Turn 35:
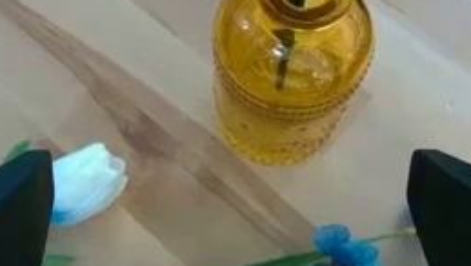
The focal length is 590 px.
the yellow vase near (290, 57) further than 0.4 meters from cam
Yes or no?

No.

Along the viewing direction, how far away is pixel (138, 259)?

0.299 meters.

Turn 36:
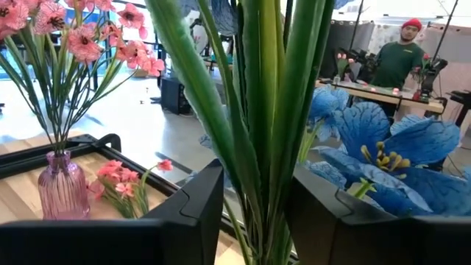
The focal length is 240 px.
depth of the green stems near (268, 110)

0.087 meters.

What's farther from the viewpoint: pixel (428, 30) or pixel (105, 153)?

Pixel (428, 30).

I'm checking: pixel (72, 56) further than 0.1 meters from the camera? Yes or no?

Yes.

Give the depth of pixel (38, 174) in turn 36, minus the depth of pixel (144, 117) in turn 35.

0.185 meters.

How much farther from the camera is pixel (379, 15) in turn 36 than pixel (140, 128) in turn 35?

2.828 meters.

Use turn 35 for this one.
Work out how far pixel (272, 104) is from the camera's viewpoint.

0.237 meters.

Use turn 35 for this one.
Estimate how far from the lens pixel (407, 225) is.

0.309 meters.

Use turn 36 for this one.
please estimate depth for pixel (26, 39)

0.252 meters.

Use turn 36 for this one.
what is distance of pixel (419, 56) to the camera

2.517 meters.

